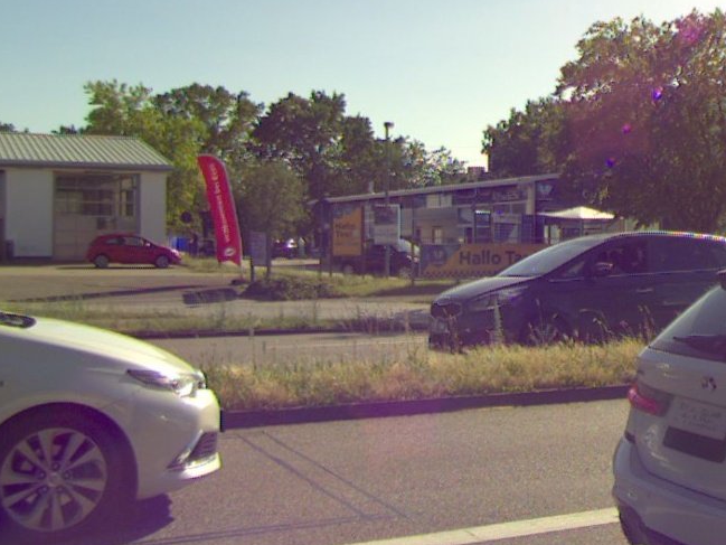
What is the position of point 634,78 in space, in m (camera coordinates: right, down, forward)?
(7.90, -5.40, 31.03)

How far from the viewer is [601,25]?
101 ft

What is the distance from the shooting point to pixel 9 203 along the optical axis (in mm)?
55302

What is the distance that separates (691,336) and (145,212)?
5488cm

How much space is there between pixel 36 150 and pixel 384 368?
159ft

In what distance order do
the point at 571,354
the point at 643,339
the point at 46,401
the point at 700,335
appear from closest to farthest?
1. the point at 700,335
2. the point at 643,339
3. the point at 46,401
4. the point at 571,354

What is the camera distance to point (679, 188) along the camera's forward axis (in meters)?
29.4

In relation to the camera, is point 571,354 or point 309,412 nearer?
point 309,412

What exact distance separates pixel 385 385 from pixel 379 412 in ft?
1.39

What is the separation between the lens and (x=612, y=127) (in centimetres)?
3018

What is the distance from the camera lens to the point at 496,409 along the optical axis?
881cm

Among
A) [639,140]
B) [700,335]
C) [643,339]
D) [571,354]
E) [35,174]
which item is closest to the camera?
[700,335]

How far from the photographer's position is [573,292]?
12.5 meters

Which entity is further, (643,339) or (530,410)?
(530,410)

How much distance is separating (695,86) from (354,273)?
11.8 meters

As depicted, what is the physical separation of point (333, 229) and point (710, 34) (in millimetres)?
13357

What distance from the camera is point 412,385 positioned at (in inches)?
373

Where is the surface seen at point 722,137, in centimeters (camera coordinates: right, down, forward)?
(1008, -365, 2968)

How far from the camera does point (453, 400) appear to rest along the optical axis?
934 centimetres

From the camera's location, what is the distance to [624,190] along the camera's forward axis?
31.5 meters

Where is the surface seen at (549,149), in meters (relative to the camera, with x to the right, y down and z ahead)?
(5.64, -3.55, 32.57)

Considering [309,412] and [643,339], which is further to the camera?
[309,412]

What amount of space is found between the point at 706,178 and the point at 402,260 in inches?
453
